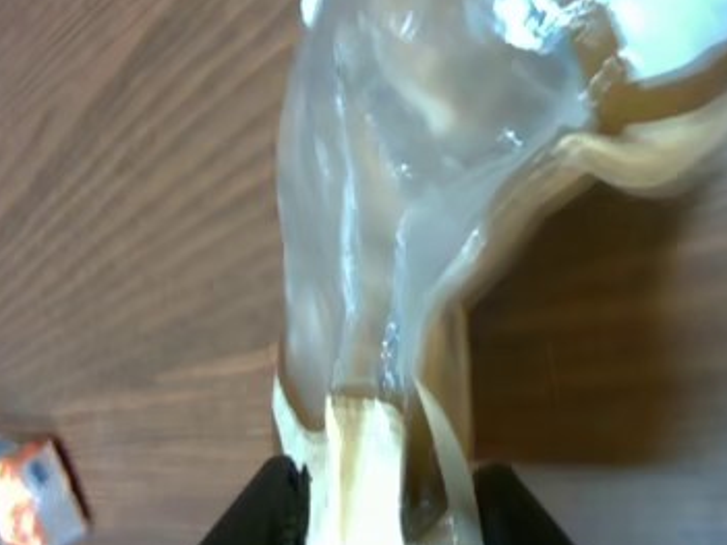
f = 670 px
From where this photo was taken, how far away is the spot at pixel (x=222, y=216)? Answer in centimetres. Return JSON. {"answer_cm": 23.6}
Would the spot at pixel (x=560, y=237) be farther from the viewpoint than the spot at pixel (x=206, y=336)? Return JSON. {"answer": false}
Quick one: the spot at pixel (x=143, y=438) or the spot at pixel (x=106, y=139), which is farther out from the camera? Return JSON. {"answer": "spot at pixel (x=143, y=438)"}
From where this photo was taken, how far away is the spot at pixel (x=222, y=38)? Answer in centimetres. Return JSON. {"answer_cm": 21.2}
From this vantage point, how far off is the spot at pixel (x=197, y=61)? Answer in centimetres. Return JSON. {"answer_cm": 22.1}
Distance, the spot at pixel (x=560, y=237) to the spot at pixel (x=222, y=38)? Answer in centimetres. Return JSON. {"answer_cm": 12.3}
